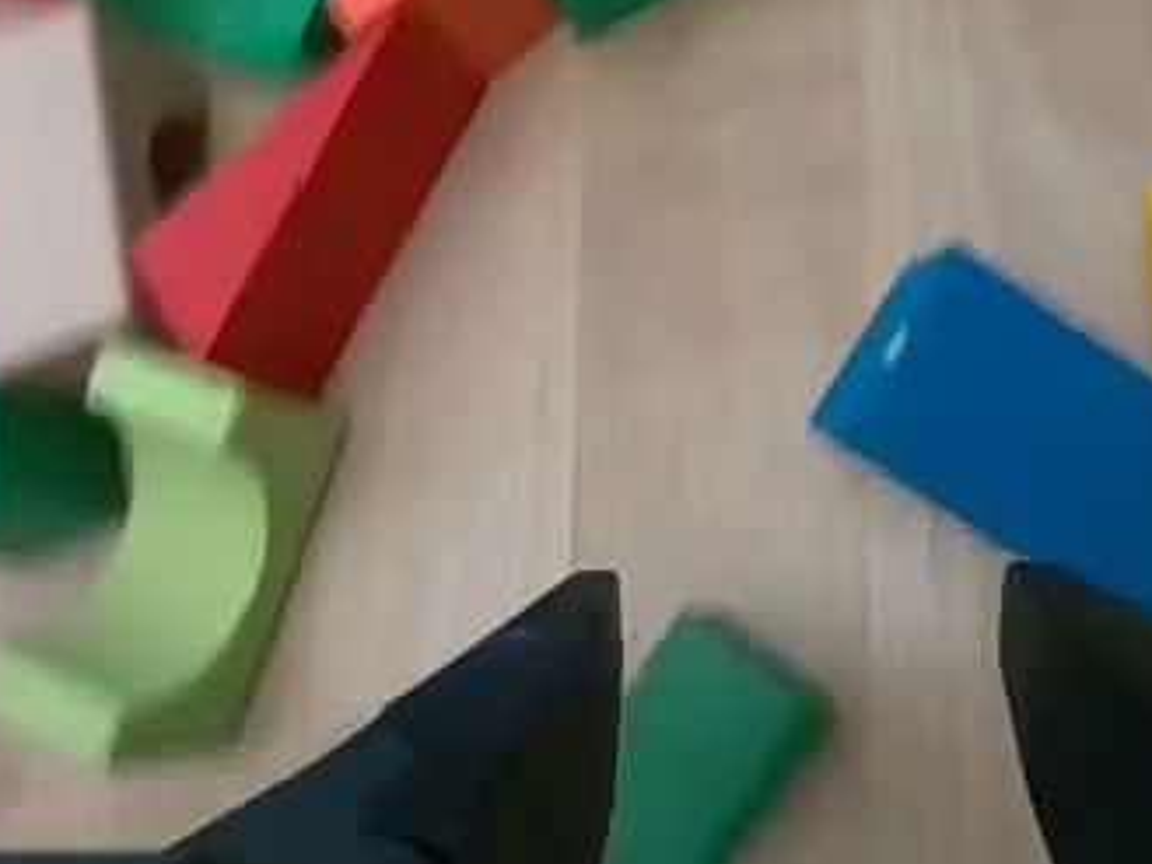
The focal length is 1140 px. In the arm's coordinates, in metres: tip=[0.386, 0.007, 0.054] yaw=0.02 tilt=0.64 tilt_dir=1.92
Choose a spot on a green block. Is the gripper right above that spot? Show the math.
Green block: pixel (695, 785)
Going straight down, the gripper lands at: (869, 670)
Gap right in the image ≈ -0.023 m
Gap up in the image ≈ -0.017 m
Image right, in the arm's axes = (cos(yaw), sin(yaw)) = (cos(0.02), sin(0.02)) = (1.000, 0.020)
Image up, in the arm's axes = (-sin(yaw), cos(yaw)) = (-0.020, 1.000)
Move = gap right × image right + gap up × image up = -0.023 × (1.000, 0.020) + (-0.017) × (-0.020, 1.000) = (-0.023, -0.017) m
Goal = tip + move = (0.386, 0.007) + (-0.023, -0.017) = (0.363, -0.010) m
Length of the move = √((-0.023)² + (-0.017)²) = 0.029 m
Lined up (within 0.02 m)? 0.029 ≥ 0.02, so no
